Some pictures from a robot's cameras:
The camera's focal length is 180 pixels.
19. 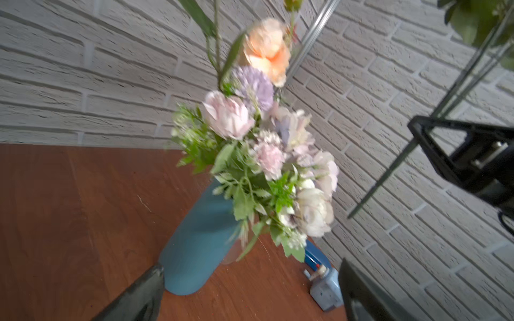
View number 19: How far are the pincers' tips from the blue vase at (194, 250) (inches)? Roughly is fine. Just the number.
8

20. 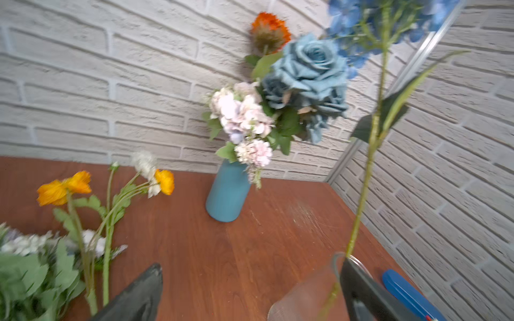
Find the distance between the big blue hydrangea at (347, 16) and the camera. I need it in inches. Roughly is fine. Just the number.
10

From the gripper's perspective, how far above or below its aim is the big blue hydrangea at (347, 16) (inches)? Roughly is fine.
6 up

